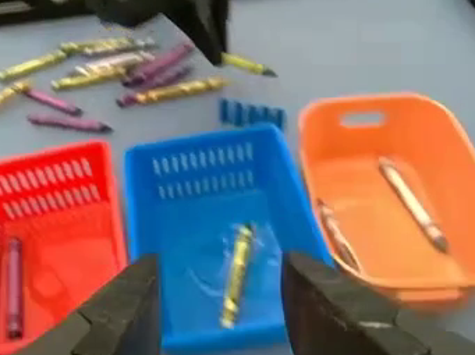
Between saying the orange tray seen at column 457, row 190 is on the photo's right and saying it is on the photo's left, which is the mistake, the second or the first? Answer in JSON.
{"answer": "the second"}
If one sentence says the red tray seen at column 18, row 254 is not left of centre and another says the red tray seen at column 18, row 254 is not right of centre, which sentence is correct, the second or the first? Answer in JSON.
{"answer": "the second"}
